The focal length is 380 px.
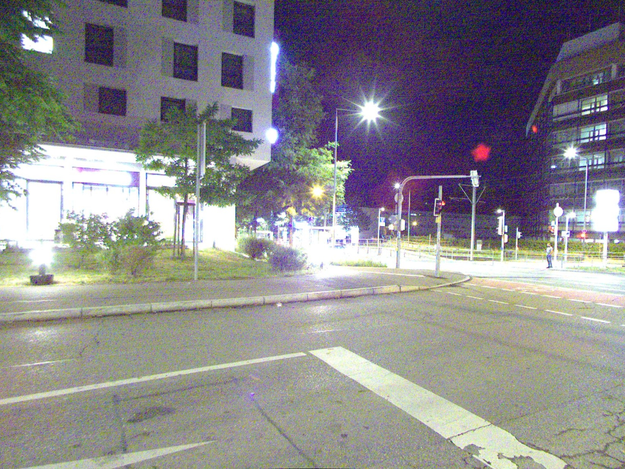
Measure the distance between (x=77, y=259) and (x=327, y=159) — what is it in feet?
79.3

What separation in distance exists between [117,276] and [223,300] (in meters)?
3.18

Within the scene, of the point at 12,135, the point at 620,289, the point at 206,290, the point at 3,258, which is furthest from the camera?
the point at 620,289

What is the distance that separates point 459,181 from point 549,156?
31.0m

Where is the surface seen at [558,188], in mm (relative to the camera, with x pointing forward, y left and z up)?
(57777, -36958, 6632)

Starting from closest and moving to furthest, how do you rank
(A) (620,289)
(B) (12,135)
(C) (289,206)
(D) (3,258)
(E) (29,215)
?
(B) (12,135) < (D) (3,258) < (A) (620,289) < (E) (29,215) < (C) (289,206)

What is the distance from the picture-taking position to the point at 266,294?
8144 millimetres

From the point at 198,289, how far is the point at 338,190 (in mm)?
25850

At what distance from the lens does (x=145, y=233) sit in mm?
11221

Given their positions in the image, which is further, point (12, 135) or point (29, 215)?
point (29, 215)

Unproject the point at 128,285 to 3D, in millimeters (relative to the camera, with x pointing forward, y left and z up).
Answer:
(8121, 3882, -1043)

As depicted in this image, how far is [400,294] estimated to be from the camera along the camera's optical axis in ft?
31.6

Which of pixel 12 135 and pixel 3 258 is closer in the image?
pixel 12 135

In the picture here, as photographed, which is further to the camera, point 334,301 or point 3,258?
point 3,258

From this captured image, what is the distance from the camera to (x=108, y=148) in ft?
53.8

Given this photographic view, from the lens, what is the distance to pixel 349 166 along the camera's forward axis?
116 ft

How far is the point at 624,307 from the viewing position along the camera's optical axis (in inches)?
334

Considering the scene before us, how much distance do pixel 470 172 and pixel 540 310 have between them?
19052 mm

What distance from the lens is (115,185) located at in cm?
1938

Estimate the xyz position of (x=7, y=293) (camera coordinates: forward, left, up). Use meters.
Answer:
(6.81, 5.38, -1.00)

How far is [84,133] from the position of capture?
1845 centimetres

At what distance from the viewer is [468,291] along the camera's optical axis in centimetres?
1054

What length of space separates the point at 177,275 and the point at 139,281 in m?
1.15
